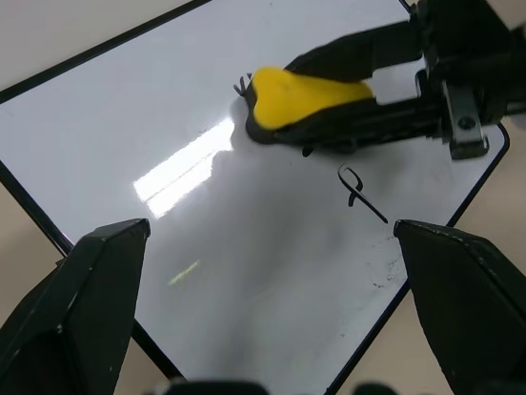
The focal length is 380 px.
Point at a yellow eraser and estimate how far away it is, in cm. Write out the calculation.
Position in the image: (305, 103)
Opposite edges: (255, 98), (371, 98)
Apparent size = 371 − 255 = 116 px
Physical size ≈ 5.3 cm
Depth = focal length × physical size ÷ apparent size = 380 × 5.3 ÷ 116 = 17.4 cm
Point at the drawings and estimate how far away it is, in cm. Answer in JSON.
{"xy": [353, 184], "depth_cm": 19.6}
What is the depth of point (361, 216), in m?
0.194
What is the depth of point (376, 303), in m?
0.186
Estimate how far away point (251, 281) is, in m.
0.167
